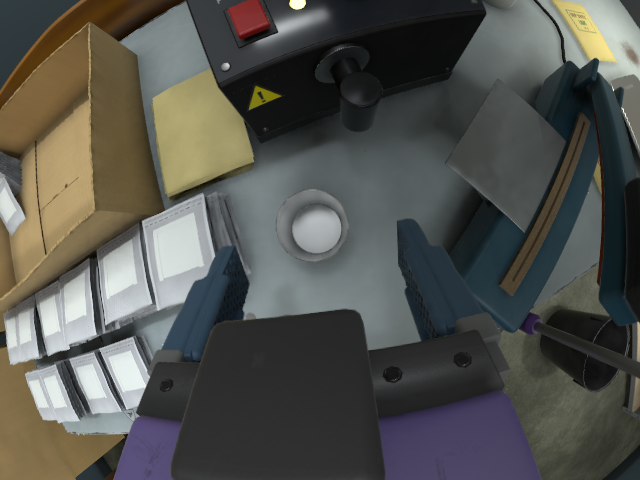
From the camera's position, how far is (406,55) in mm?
212

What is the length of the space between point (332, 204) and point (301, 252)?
0.06 meters

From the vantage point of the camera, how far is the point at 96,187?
199 mm

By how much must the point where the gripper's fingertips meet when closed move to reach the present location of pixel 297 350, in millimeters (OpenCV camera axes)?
(-3, 11, -110)

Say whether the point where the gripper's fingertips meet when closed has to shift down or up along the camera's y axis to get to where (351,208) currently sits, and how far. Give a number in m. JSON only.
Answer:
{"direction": "up", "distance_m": 0.040}

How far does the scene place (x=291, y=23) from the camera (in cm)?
16.5

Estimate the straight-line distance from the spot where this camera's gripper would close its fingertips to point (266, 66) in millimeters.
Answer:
132

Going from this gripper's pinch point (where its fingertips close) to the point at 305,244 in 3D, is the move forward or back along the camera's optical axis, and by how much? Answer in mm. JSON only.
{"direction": "forward", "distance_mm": 140}

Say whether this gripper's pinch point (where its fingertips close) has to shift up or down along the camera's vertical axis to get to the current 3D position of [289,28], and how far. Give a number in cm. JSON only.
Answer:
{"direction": "up", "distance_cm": 15.4}

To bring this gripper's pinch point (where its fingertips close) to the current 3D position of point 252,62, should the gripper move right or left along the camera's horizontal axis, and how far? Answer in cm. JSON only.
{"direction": "left", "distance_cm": 4.5}

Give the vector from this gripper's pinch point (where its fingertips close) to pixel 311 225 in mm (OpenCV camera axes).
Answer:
(-8, -23, 139)

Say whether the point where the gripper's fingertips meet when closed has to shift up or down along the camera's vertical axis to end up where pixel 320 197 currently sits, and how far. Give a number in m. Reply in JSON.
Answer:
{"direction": "up", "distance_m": 0.047}

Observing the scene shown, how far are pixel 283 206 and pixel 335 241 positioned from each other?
73mm

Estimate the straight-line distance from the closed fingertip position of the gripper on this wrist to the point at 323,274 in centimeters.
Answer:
14.2

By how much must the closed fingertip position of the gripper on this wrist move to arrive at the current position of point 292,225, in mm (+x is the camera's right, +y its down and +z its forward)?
(-27, -23, 140)

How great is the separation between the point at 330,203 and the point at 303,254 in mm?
55

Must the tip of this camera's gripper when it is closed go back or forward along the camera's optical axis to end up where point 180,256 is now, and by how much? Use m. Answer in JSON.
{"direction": "forward", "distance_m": 0.081}

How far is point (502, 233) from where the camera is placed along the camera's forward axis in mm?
217

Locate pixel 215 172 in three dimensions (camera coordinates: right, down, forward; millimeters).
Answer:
(-111, -72, 292)

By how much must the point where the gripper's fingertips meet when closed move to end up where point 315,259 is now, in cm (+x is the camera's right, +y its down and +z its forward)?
(-0.3, 0.9, 9.7)
